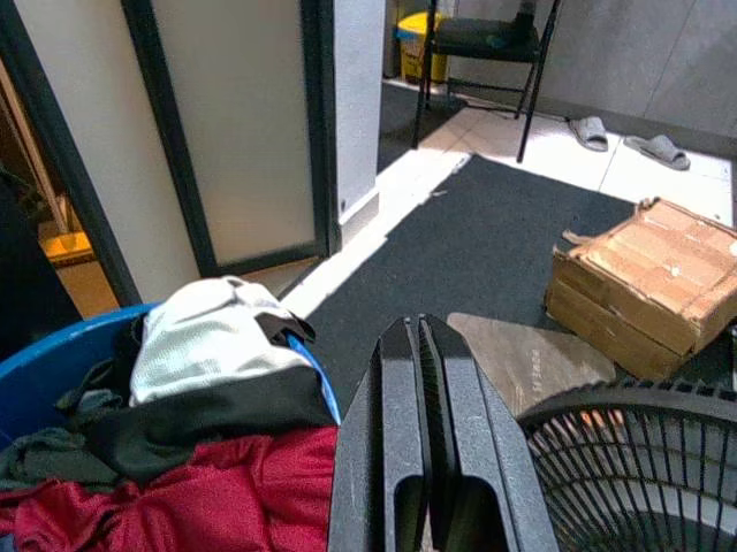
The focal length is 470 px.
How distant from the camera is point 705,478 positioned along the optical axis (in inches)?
10.20

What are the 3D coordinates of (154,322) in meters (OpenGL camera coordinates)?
(-0.174, -0.041, -0.382)

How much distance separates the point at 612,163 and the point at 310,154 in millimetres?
1186

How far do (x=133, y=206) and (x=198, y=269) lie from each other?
30.7 cm

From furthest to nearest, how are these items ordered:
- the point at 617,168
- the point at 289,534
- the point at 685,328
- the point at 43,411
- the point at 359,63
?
the point at 617,168
the point at 359,63
the point at 685,328
the point at 43,411
the point at 289,534

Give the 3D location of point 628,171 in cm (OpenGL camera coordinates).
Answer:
(92.0, 35.8, -164.6)

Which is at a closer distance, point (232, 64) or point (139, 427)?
point (139, 427)

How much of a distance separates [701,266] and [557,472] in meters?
0.842

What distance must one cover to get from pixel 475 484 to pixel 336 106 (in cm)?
107.1

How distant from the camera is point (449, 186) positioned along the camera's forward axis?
61.44 inches

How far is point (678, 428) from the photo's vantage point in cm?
26.3

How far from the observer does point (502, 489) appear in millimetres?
65

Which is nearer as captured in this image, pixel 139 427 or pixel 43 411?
pixel 139 427

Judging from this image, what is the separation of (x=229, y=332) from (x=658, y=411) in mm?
298

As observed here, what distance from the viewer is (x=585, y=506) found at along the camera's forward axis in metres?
0.318

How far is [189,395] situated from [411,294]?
2.943 feet

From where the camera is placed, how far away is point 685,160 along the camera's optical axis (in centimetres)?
166.7

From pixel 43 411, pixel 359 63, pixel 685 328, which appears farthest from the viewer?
pixel 359 63

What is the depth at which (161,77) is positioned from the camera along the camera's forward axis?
847mm

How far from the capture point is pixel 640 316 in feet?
2.985

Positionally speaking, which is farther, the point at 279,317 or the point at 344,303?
the point at 344,303

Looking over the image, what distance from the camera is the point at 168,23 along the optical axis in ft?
2.667

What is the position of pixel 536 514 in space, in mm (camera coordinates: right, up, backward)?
(23, -33, -63)
